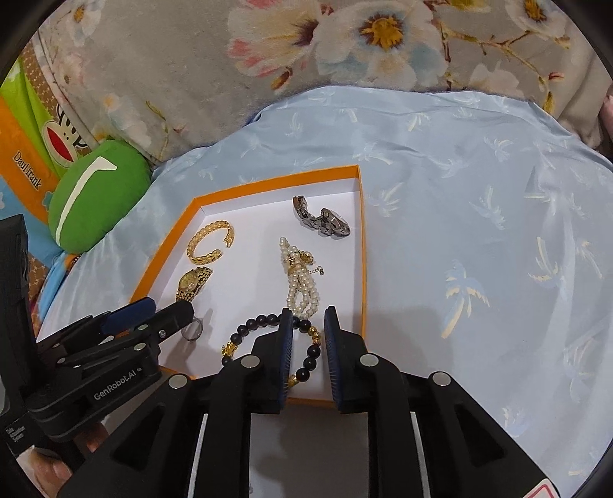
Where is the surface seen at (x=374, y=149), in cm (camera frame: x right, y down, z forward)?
(8.4, -13.6, 26.9)

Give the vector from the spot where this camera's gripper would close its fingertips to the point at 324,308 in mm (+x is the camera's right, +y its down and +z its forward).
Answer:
(10, -1, 30)

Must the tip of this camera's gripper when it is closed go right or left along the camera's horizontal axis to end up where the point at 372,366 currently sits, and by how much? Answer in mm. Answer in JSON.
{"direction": "right", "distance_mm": 22}

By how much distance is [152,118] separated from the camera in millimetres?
384

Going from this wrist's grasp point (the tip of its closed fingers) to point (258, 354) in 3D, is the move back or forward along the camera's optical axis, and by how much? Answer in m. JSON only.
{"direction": "back", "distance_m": 0.041}

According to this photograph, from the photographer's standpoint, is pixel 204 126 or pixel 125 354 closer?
pixel 125 354

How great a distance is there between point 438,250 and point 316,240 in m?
0.102

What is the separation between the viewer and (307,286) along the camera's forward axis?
16.5 centimetres

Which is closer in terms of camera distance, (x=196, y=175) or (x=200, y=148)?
(x=196, y=175)

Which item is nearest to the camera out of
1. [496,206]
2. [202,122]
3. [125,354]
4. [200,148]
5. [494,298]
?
[125,354]

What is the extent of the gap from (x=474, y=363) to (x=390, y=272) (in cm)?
8.8

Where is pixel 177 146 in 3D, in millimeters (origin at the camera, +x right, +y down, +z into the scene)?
(-310, -265, 459)

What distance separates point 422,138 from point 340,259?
0.202m

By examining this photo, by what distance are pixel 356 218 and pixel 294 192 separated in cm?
7.9

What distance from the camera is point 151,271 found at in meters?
0.204

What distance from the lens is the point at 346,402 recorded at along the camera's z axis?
68 millimetres

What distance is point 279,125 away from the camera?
1.131ft

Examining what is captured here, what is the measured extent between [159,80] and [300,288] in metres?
0.498

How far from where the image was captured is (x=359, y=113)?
0.286m

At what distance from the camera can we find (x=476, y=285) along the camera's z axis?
13.5cm

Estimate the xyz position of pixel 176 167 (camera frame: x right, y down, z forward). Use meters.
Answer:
(-0.276, -0.188, 0.417)

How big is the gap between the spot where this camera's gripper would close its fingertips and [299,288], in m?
0.041

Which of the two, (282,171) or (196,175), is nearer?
(282,171)

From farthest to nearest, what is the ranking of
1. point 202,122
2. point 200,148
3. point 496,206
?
point 200,148, point 202,122, point 496,206

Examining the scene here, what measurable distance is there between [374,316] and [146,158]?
2.175 feet

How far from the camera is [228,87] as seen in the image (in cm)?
34.5

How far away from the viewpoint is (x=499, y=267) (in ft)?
0.443
